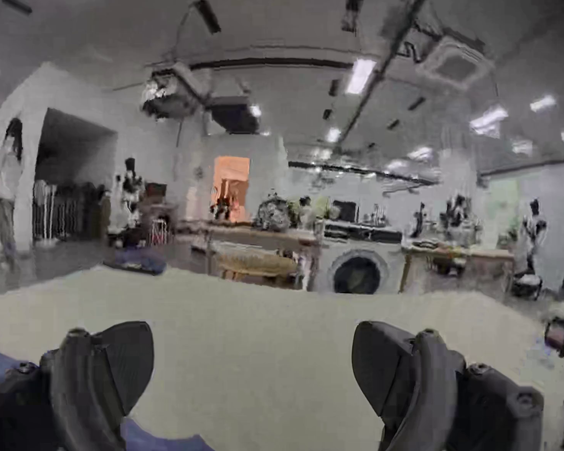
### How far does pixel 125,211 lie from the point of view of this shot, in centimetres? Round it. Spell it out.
Three hundred four centimetres

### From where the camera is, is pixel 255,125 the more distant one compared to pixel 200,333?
Yes

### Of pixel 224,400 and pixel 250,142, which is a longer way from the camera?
Pixel 250,142

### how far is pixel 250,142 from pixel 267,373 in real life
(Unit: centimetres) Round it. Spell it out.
Six hundred sixty-three centimetres

